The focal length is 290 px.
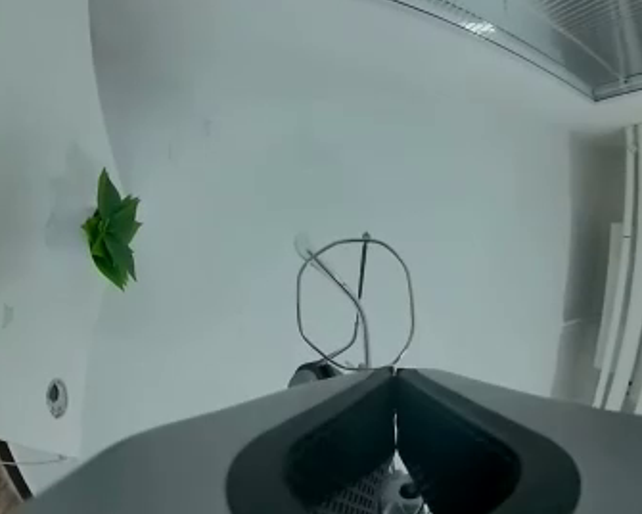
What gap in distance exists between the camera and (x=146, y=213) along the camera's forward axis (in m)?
0.507

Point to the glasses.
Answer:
(357, 296)

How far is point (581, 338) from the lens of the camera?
2.424 ft

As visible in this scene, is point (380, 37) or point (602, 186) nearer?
point (380, 37)

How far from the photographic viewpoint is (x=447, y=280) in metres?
0.618

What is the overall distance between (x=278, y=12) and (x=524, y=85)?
0.650 meters

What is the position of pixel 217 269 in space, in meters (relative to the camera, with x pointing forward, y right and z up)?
(0.539, -0.187, -0.024)

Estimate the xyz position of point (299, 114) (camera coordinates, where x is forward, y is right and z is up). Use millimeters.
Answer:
(544, -52, 279)

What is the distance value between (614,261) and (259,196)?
101.9 centimetres

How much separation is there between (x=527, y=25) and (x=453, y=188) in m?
0.447

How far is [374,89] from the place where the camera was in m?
0.568

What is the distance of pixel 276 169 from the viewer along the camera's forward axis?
0.544 m

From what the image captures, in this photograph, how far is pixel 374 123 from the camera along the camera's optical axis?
0.571 metres

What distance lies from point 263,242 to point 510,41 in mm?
739

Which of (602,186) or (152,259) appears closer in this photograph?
(152,259)

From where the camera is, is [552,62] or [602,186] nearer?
[552,62]

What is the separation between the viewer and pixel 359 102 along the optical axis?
0.564 m

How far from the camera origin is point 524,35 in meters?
0.456
